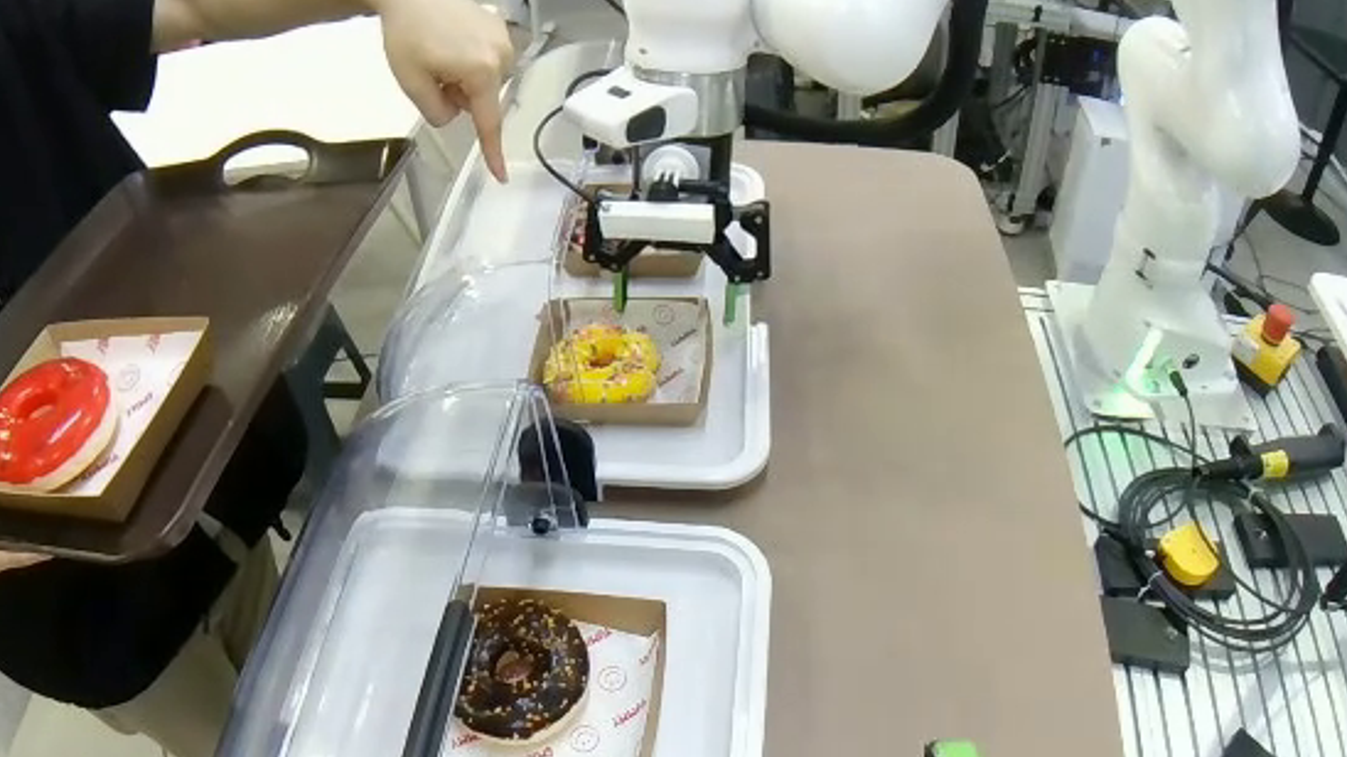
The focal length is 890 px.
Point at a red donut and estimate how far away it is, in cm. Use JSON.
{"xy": [47, 426], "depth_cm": 39.5}
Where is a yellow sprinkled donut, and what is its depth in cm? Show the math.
Pixel: (605, 364)
Edge pixels: (544, 364), (659, 364)
Size in the image = 659 - 544 = 115 px
Actual size ≈ 9.1 cm
Depth = focal length × actual size / size in the image = 890 × 9.1 / 115 = 70.4 cm
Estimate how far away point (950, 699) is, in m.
0.530
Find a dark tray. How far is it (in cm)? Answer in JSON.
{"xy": [249, 254], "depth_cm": 52.1}
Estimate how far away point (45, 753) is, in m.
1.519
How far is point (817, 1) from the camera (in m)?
0.469
